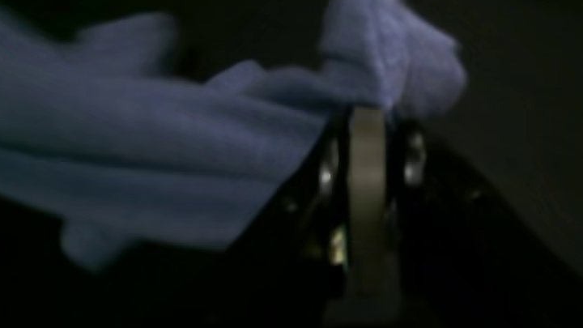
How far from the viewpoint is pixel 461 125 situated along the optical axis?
1.200 ft

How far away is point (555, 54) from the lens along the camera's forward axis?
387 millimetres

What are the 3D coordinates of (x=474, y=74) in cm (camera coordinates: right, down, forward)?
(17.0, -8.3, 38.6)

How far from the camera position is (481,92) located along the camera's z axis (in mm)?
377

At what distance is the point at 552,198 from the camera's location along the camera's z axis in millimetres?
332

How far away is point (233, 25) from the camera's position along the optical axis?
430 millimetres

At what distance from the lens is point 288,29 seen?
42.4cm

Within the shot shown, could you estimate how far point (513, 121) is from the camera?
14.28 inches

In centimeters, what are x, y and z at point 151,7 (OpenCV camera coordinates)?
(-12.8, -14.7, 44.4)

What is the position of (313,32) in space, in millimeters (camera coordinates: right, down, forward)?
(22, -125, 420)

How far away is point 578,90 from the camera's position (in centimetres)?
37.0

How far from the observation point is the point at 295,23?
1.399 feet
